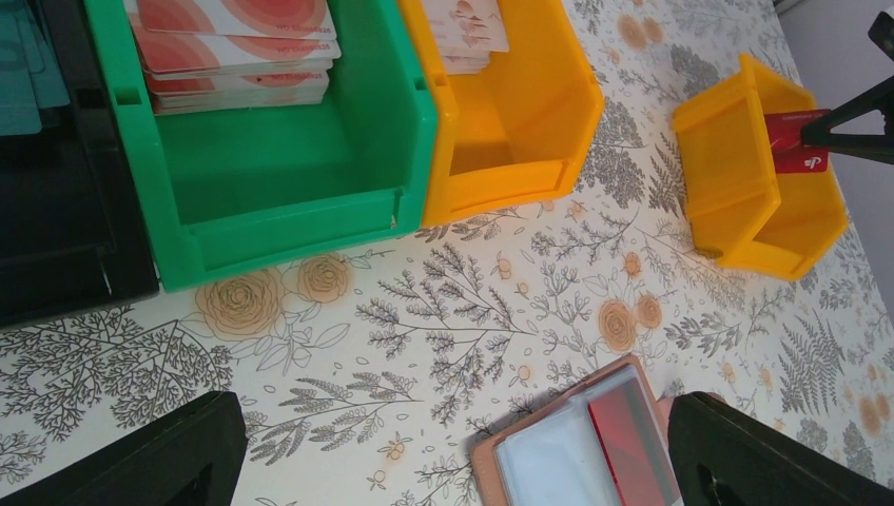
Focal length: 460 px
Getting the fingertips onto the green bin at (274, 185) requires moving 9.6 centimeters to the left, 0.2 centimeters up and 16.0 centimeters forward.
The along-axis distance from the fingertips to the floral table cover at (392, 345) works out to 13.5 centimeters.
In this camera frame, the fingers aim at the orange bin at (520, 111) once they move up.
Relative to the end effector, the red card at (799, 158) falls on the right.
For the fingertips to be even with the red card at (799, 158), the arm must advance 31.9 centimeters.
Relative to the end effector, the floral table cover at (392, 345) falls on the left.
